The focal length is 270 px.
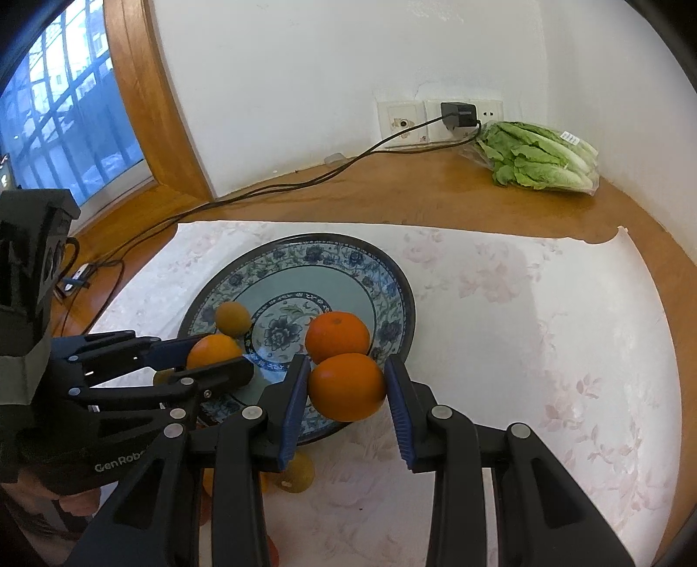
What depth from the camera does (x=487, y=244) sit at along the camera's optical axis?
21.2 cm

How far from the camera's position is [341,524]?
9.7cm

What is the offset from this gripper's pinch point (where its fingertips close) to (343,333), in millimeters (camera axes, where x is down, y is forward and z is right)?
(-16, 10, -4)

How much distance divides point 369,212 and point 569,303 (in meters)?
0.227

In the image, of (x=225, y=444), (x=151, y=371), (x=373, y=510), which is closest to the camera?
(x=225, y=444)

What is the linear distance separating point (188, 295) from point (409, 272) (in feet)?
0.698

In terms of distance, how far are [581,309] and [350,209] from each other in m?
0.264

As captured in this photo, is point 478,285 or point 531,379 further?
point 478,285

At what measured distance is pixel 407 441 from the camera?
0.241ft

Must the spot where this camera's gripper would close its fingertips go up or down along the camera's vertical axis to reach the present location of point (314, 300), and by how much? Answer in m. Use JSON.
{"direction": "up", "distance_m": 0.031}

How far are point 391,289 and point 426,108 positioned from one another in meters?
0.407

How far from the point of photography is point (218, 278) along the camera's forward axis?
0.217 metres

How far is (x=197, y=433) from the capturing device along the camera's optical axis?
0.223ft

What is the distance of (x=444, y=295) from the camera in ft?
0.605

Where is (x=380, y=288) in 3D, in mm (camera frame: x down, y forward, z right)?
(-3, 189, 22)

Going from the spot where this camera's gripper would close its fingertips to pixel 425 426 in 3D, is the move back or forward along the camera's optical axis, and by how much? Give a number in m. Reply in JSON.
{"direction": "back", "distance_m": 0.056}

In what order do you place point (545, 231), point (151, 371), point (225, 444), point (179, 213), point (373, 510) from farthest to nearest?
point (179, 213), point (545, 231), point (151, 371), point (373, 510), point (225, 444)

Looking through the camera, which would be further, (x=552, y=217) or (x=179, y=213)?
(x=179, y=213)

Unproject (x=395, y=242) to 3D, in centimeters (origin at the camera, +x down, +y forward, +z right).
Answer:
(-4.4, 23.4, 4.1)

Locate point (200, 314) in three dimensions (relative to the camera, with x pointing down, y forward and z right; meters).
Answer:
(0.018, 0.196, -0.122)

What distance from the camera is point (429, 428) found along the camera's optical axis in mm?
74

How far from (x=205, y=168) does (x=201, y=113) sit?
0.354 feet

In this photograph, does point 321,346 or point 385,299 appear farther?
point 385,299

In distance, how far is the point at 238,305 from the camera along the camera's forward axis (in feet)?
0.594

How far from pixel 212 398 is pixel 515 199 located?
14.26 inches

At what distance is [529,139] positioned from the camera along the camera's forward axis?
0.895ft

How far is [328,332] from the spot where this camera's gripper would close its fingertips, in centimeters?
2.3
